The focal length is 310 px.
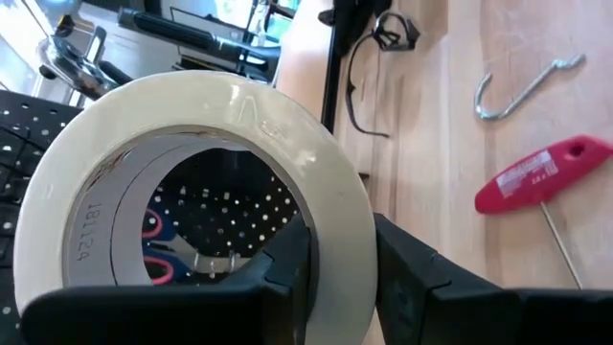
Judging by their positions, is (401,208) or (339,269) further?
(401,208)

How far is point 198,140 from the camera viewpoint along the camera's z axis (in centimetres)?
10.9

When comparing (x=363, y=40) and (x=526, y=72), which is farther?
(x=363, y=40)

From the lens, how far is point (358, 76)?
53.3cm

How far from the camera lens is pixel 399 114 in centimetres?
37.2

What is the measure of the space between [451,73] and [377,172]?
0.144 m

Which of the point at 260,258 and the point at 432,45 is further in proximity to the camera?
the point at 432,45

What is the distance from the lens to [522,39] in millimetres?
227

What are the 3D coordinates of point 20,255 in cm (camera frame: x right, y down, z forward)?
(-8.7, 2.4, 9.3)

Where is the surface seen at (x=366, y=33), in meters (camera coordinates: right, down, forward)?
(0.097, -0.242, 0.523)

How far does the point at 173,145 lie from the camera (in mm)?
111

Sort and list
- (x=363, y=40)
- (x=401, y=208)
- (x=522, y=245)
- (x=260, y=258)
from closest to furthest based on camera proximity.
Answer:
(x=260, y=258), (x=522, y=245), (x=401, y=208), (x=363, y=40)

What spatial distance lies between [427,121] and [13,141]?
401 millimetres

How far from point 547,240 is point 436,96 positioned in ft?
0.582

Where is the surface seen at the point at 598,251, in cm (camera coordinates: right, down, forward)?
(14.6, 3.8, 15.5)

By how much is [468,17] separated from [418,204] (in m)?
0.183

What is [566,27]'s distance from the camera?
19.7cm

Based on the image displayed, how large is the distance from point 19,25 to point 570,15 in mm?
4366

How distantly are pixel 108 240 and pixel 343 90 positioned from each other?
1.712ft

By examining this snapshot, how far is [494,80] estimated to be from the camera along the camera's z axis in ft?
0.796

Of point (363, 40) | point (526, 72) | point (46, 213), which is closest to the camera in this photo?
point (46, 213)

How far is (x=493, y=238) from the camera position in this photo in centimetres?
21.2

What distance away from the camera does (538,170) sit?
0.176m
